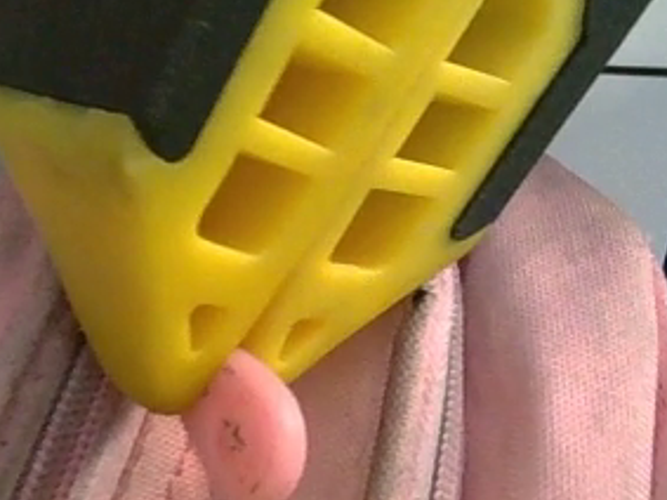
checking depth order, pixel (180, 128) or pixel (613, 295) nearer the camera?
pixel (180, 128)
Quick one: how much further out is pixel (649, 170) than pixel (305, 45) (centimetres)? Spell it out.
twenty centimetres
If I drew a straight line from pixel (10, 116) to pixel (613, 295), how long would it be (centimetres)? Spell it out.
nine centimetres
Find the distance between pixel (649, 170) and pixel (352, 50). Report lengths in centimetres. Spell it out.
twenty-one centimetres
